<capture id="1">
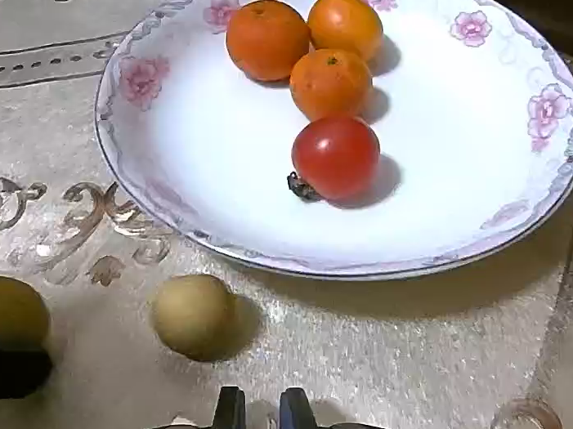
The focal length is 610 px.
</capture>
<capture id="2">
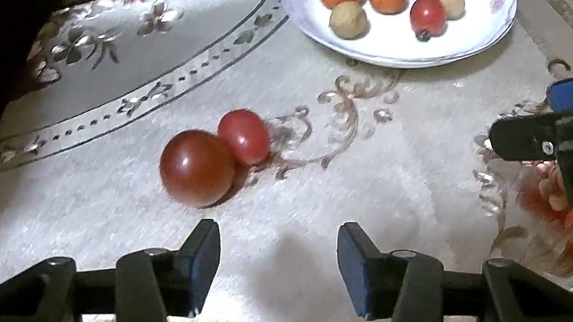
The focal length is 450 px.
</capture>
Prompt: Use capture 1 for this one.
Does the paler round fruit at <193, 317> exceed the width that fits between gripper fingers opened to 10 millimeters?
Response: Yes

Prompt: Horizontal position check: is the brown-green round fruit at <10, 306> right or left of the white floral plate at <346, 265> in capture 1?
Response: Left

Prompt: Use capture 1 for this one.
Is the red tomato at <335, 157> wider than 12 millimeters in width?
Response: Yes

